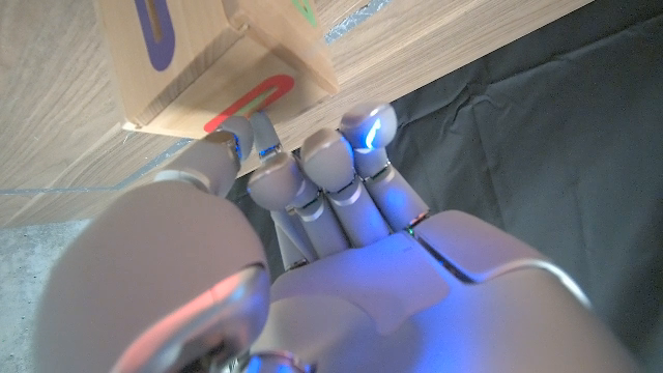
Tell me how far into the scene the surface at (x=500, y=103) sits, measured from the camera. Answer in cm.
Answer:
40.5
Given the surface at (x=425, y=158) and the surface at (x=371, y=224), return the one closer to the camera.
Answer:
surface at (x=371, y=224)
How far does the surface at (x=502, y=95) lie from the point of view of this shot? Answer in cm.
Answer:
40.3
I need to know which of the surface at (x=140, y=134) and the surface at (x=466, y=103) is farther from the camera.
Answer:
surface at (x=466, y=103)
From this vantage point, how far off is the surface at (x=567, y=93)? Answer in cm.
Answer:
36.9
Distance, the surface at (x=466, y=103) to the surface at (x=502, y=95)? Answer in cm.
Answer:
5.5
